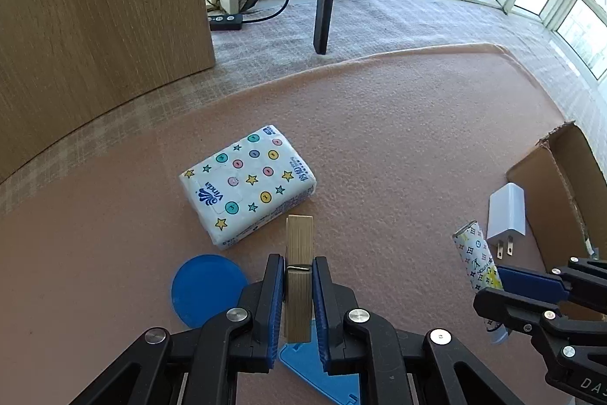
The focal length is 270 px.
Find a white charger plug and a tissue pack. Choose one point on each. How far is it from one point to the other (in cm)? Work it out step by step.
White charger plug: at (507, 211), depth ≈ 17.0 cm
Tissue pack: at (248, 185), depth ≈ 16.0 cm
Offset across the image ≈ 20.3 cm
Depth offset = 17.0 - 16.0 = 1.0 cm
Distance = √(offset across the image² + depth offset²) = √(20.3² + 1.0²) = 20.3 cm
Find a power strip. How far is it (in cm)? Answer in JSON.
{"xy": [226, 21], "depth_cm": 26.6}
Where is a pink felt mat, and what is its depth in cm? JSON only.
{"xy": [383, 122], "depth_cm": 22.9}
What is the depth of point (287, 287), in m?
0.115
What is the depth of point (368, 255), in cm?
17.8
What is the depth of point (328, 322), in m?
0.078
